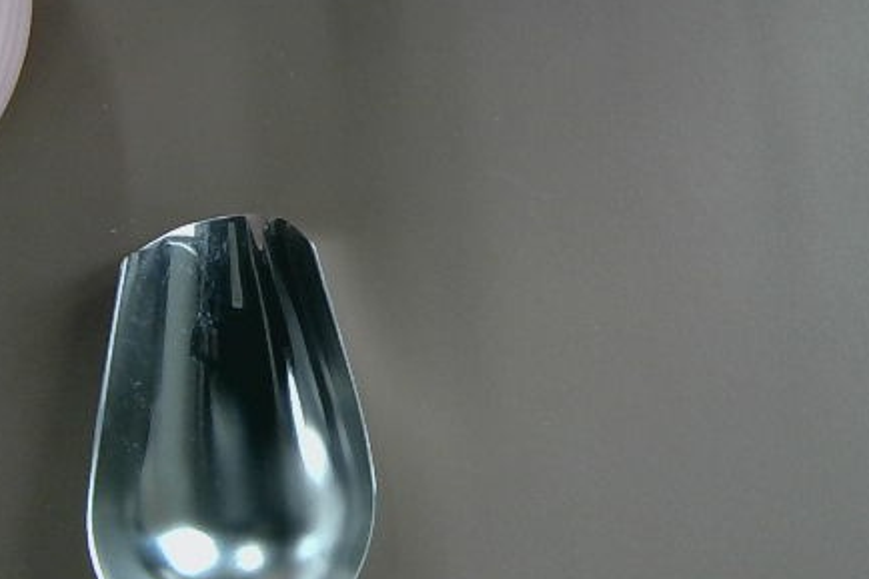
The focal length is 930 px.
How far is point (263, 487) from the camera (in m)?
0.316
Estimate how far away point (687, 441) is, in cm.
34.0
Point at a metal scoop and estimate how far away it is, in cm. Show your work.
Position in the image: (233, 465)
Edge pixels: (97, 433), (372, 462)
Span in the image = √((372 - 97)² + (462 - 433)²) = 277 px
Physical span ≈ 9.4 cm
Distance from the camera = focal length × physical span / span in the image = 930 × 9.4 / 277 = 31.6 cm
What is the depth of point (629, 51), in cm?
34.2
